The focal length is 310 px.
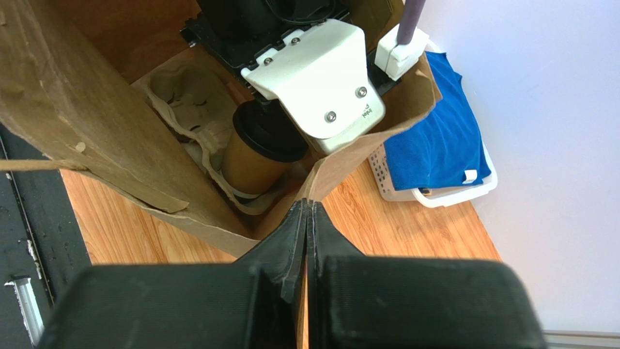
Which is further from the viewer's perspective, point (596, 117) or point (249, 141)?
point (596, 117)

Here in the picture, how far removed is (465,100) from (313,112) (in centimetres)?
61.7

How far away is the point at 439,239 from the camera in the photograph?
0.618 meters

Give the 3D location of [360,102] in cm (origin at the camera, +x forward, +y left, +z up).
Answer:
(15.1, -2.6, 3.4)

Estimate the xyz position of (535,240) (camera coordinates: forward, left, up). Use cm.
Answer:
(63.5, -47.2, -13.7)

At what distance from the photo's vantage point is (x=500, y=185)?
2.166ft

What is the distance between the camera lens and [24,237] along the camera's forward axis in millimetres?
304

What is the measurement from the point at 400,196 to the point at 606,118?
361 millimetres

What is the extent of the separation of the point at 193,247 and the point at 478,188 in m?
0.492

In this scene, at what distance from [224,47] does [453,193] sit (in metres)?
0.469

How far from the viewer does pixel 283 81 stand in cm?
14.4

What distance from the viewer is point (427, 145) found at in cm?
49.6

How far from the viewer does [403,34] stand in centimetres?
13.3

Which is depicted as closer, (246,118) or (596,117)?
(246,118)

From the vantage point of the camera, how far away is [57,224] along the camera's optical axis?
33.2 cm

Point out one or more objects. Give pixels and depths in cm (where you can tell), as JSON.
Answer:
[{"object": "cup", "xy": [255, 164], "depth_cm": 32.6}, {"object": "carrier", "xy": [178, 94]}]

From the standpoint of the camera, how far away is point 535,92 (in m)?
0.570

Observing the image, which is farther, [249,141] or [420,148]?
[420,148]
